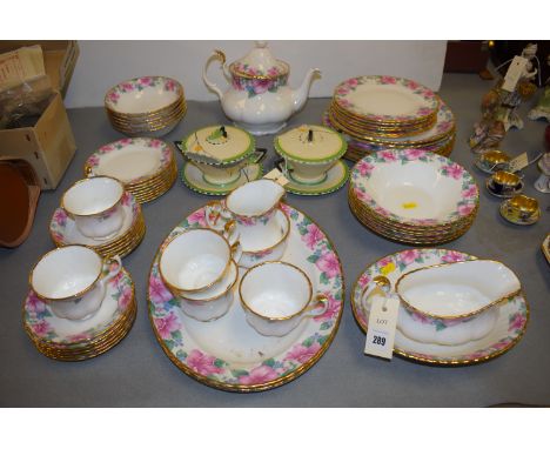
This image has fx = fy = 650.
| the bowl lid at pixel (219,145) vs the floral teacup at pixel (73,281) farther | The bowl lid |
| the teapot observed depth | 120.1 cm |
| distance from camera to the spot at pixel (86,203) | 105.1 cm |
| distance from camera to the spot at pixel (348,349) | 91.2 cm |
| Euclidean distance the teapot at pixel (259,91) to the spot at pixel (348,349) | 52.7 cm |
